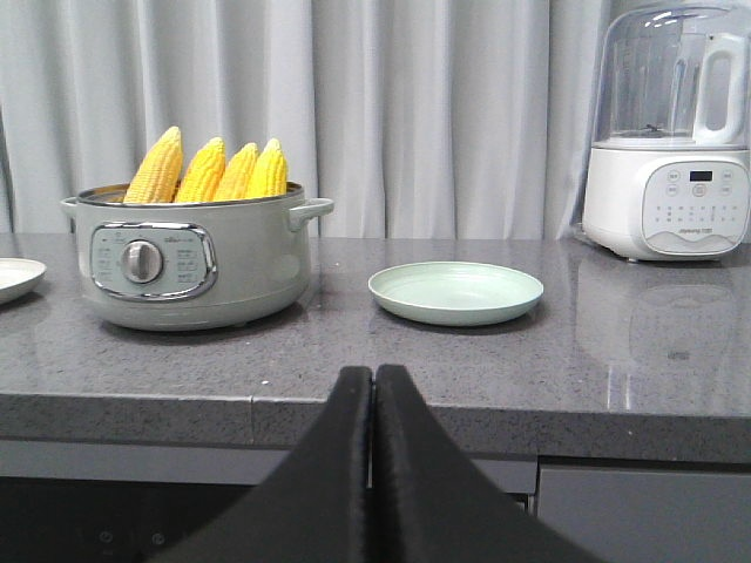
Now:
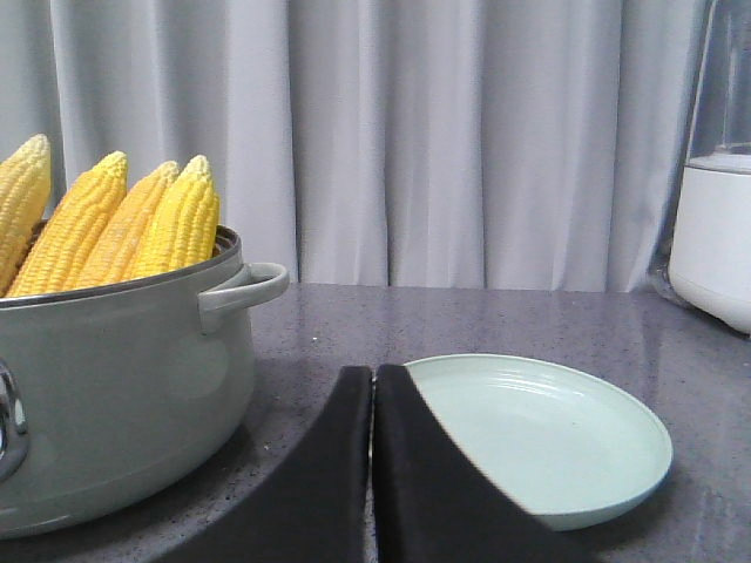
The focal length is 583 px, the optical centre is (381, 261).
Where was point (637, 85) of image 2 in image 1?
[561, 91]
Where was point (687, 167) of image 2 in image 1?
[592, 147]
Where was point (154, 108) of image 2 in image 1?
[214, 109]
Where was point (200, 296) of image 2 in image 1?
[289, 210]
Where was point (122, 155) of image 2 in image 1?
[220, 139]
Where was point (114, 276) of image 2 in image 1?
hidden
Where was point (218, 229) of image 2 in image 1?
[287, 183]
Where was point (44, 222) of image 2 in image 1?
[180, 178]
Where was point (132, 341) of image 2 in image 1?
[260, 229]
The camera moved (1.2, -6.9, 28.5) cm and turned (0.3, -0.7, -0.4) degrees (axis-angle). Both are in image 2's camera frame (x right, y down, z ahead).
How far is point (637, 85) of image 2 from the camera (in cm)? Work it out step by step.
In image 1: (561, 91)
Lens distortion: small
Without the rotation = (561, 91) rotated by (-0.3, 0.7, 0.4) degrees = (570, 95)
Shift in x = 570 - 637 = -67 px
Pixels from centre = 570 - 381 = 189 px
Depth = (focal length * move right - pixels from centre * move ahead) / shift = (583 * 1.2 - 189 * 28.5) / (-67) = (699.6 - 5386.5) / (-67) = -4686.9 / (-67) = 70.0 cm
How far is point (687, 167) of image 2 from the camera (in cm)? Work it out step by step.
In image 1: (592, 147)
Lens distortion: small
Without the rotation = (592, 147) rotated by (-0.3, 0.7, 0.4) degrees = (601, 151)
Shift in x = 601 - 687 = -86 px
Pixels from centre = 601 - 381 = 220 px
Depth = (focal length * move right - pixels from centre * move ahead) / shift = (583 * 1.2 - 220 * 28.5) / (-86) = (699.6 - 6270) / (-86) = -5570.4 / (-86) = 64.8 cm
